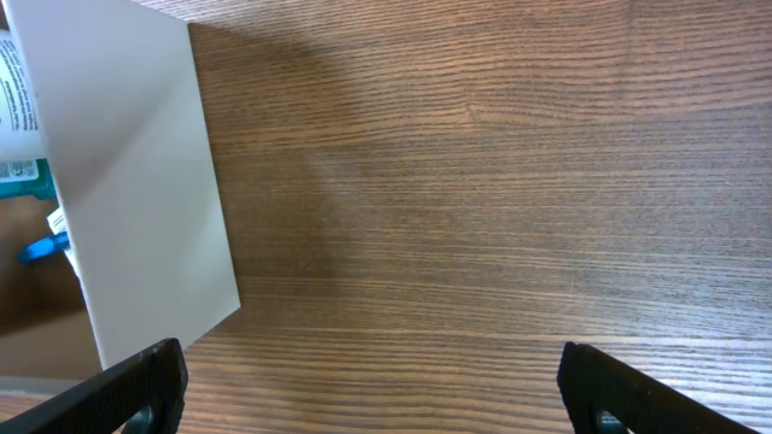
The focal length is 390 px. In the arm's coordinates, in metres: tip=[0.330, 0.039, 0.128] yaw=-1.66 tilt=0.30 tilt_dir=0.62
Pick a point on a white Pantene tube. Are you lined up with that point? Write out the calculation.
White Pantene tube: at (19, 136)
Going straight down, the gripper lands at: (430, 228)
Offset right in the picture ≈ -0.159 m
Offset up in the picture ≈ 0.052 m
Picture right, in the arm's axes = (cos(yaw), sin(yaw)) = (cos(-1.66), sin(-1.66)) = (-0.089, -0.996)
Picture up, in the arm's axes = (-sin(yaw), cos(yaw)) = (0.996, -0.089)
Move = offset right * picture right + offset up * picture up = -0.159 * (-0.089, -0.996) + 0.052 * (0.996, -0.089) = (0.066, 0.154) m
Target = tip + move = (0.330, 0.039) + (0.066, 0.154) = (0.396, 0.193) m
Distance to move = sqrt(0.066^2 + 0.154^2) = 0.168 m
Lined up (within 0.02 m)? 0.168 >= 0.02, so no
